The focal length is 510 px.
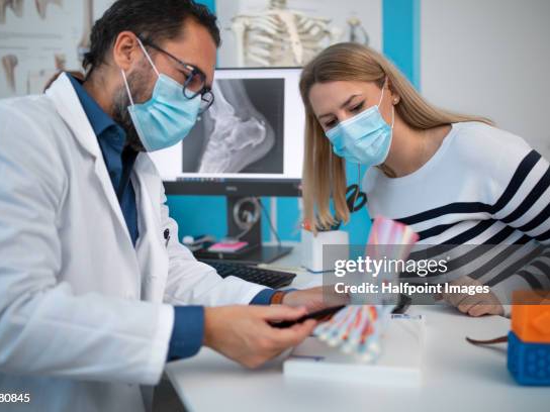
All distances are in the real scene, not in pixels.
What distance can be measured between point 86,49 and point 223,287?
67.2 inches

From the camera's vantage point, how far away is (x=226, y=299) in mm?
1110

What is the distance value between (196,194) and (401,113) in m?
0.77

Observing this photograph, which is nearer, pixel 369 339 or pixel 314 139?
pixel 369 339

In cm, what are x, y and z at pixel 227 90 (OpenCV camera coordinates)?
(-17, -41, 181)

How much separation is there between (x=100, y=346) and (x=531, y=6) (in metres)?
2.91

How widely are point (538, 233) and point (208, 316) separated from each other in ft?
3.22

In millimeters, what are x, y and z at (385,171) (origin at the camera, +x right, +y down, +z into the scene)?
(357, -113, 1641)

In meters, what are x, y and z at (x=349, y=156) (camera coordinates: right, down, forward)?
(0.22, -0.15, 1.51)

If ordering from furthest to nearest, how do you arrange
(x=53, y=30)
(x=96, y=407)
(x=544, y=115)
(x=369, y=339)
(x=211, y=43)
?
(x=544, y=115)
(x=53, y=30)
(x=211, y=43)
(x=96, y=407)
(x=369, y=339)

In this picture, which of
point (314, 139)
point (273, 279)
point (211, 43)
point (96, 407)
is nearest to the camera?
point (96, 407)

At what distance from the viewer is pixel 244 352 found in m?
0.78

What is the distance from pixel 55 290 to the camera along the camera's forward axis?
0.74 metres

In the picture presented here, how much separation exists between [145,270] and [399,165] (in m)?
0.86

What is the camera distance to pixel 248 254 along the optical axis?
179 cm

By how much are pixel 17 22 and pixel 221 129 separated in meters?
1.22

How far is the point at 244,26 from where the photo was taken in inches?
91.1

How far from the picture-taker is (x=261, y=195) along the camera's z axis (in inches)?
70.0

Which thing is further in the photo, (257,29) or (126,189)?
(257,29)

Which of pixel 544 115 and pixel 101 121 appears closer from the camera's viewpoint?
pixel 101 121

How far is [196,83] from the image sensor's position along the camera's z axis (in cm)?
115

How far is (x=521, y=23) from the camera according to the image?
2.76m

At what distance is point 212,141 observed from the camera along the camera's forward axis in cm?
184
